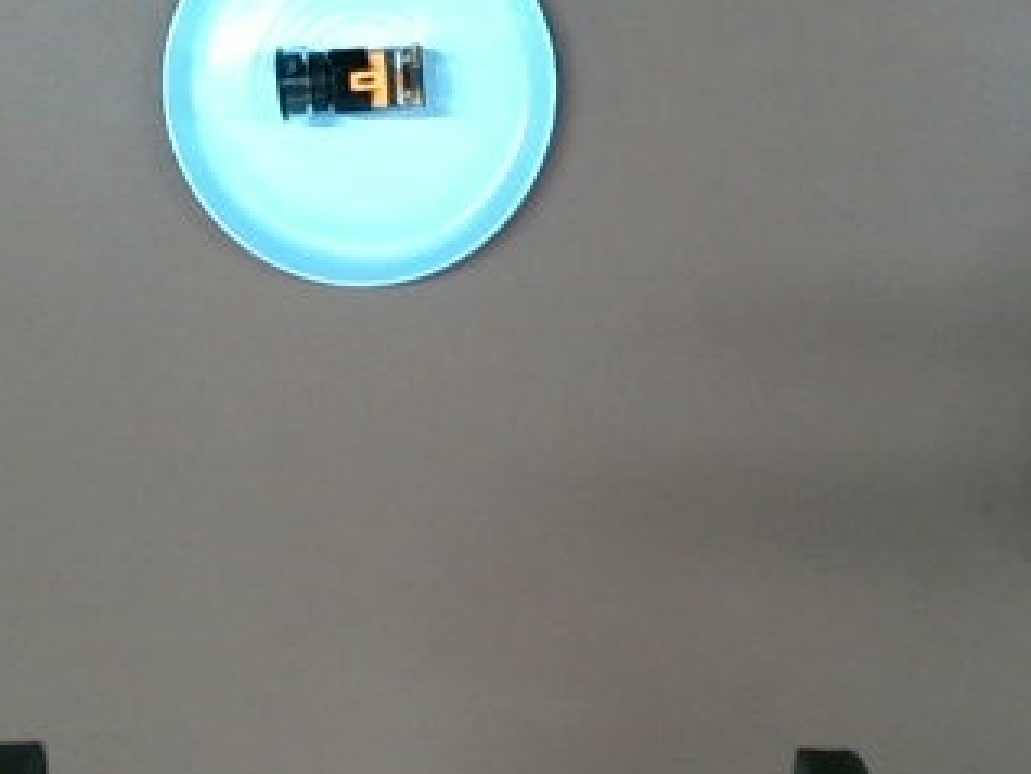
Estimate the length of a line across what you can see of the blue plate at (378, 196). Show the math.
True size: about 18.3 cm
Opposite edges: (164, 86), (554, 86)
Size in the image = 554 - 164 = 390 px
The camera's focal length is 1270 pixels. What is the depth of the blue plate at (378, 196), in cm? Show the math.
Distance from the camera = focal length * true size / size in the image = 1270 * 18.3 / 390 = 59.6 cm
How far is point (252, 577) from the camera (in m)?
0.65
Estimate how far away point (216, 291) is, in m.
0.62
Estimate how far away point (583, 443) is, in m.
0.63
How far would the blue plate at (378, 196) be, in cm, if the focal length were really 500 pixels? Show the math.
Distance from the camera = focal length * true size / size in the image = 500 * 18.3 / 390 = 23.5 cm
